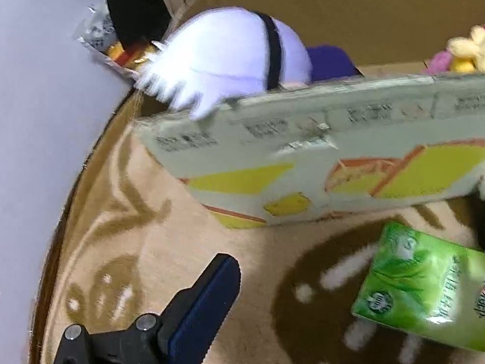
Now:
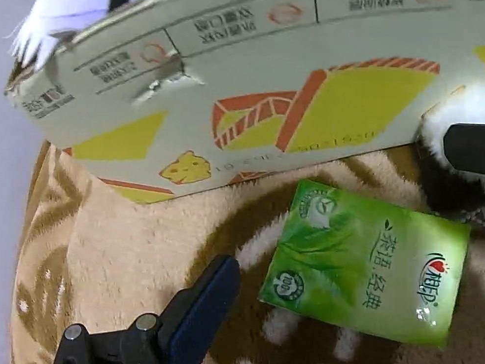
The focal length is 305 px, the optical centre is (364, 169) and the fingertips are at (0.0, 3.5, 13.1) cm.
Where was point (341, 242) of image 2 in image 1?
[422, 270]
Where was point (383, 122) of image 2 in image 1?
[451, 180]
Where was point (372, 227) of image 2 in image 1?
[444, 260]
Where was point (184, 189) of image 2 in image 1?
[278, 220]
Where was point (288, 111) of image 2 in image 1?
[388, 170]
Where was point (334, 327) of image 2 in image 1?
[406, 336]
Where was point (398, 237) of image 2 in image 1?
[462, 268]
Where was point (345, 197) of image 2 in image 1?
[423, 237]
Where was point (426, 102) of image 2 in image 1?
out of view
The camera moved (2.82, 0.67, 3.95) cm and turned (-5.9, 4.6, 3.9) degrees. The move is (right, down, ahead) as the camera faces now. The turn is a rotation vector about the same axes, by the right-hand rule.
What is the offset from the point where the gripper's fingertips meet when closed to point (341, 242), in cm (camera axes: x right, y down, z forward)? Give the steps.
Match in image 1: (422, 270)
Lens distortion: too large to triangulate
Depth by eye ≈ 11.2 cm
Right of the camera = (x - centre x) * depth / focal length = (341 - 364) * 11.2 / 305 = -0.8 cm
Down from the camera = (y - centre y) * depth / focal length = (242 - 169) * 11.2 / 305 = 2.7 cm
Offset = (right, down, depth) - fingertips = (-0.8, 2.7, 11.2) - (0.0, 3.5, 13.1) = (-0.8, -0.8, -1.9) cm
Would closing now pinch that exact spot? maybe
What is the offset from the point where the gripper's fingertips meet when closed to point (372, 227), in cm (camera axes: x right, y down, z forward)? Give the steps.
Match in image 1: (444, 260)
Lens distortion: too large to triangulate
Depth by eye ≈ 11.6 cm
Right of the camera = (x - centre x) * depth / focal length = (372 - 364) * 11.6 / 305 = 0.3 cm
Down from the camera = (y - centre y) * depth / focal length = (227 - 169) * 11.6 / 305 = 2.2 cm
Offset = (right, down, depth) - fingertips = (0.3, 2.2, 11.6) - (0.0, 3.5, 13.1) = (0.3, -1.3, -1.5) cm
Would closing now pinch that exact spot? maybe
